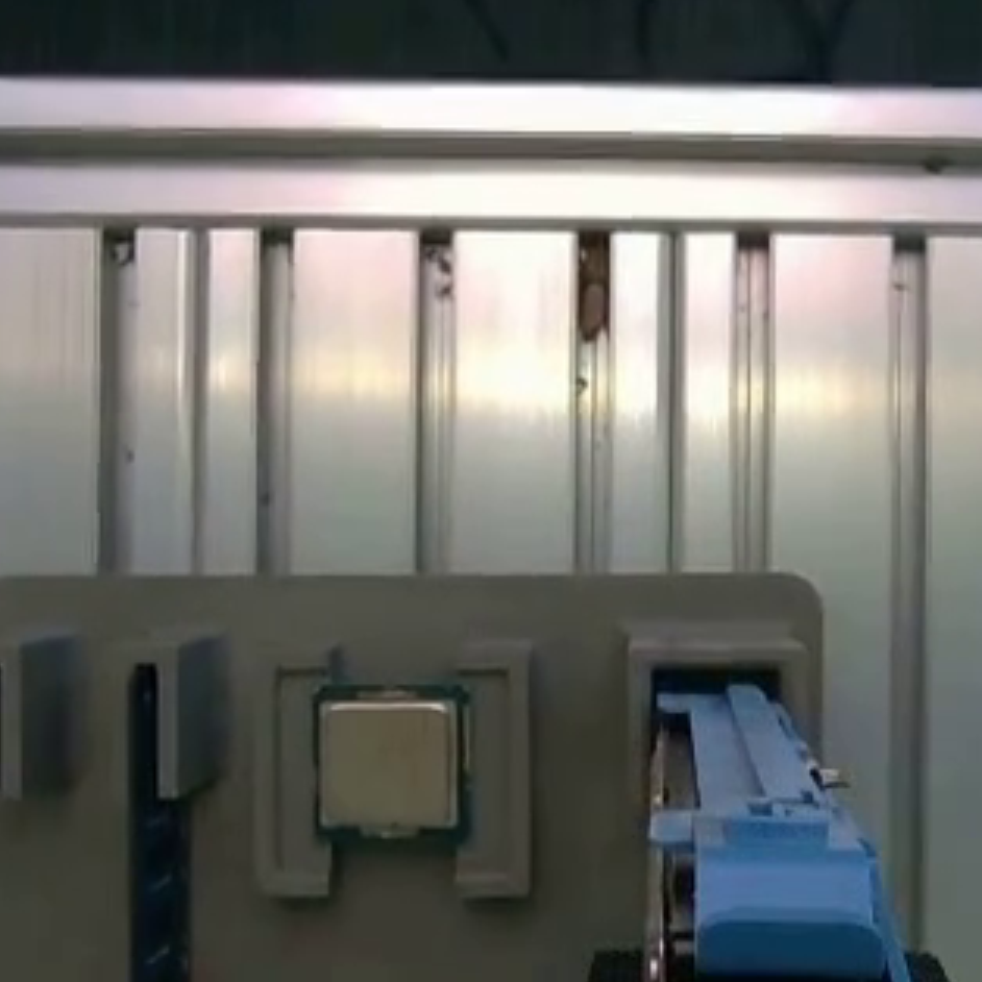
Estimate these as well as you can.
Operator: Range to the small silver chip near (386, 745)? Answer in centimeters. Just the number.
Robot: 29
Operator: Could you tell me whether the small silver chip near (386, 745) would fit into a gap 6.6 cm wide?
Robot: yes
